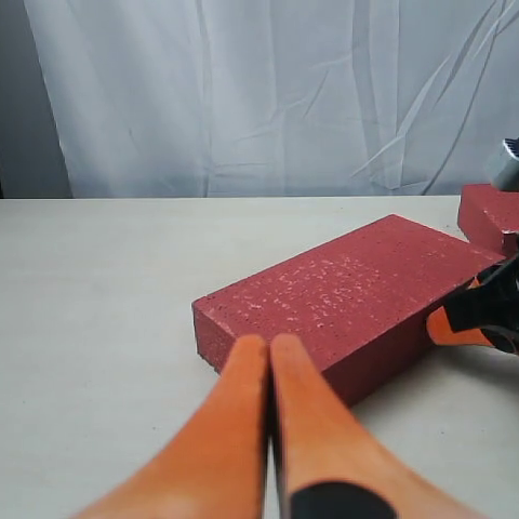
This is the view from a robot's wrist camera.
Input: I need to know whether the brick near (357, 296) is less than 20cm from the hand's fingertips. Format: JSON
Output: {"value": false}
